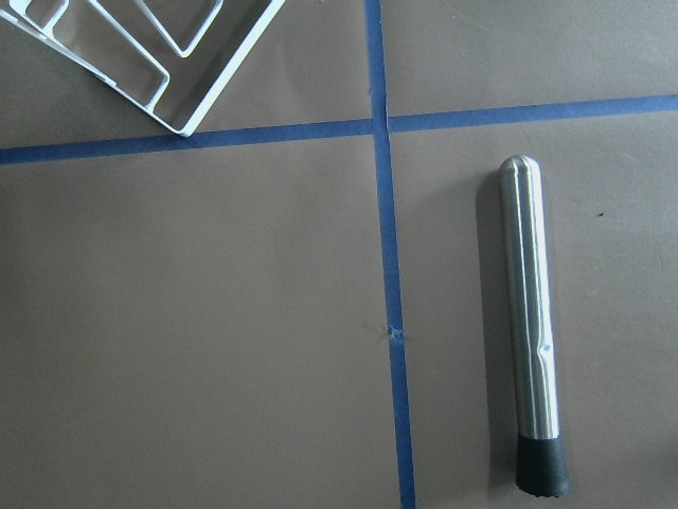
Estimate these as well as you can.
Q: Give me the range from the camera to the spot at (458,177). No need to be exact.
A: 31 cm
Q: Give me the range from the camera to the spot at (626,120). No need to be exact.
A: 31 cm
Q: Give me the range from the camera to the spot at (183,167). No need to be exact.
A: 31 cm
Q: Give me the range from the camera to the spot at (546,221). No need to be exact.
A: 32 cm
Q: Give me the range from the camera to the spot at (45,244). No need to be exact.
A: 32 cm
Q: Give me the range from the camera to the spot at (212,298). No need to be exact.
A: 32 cm
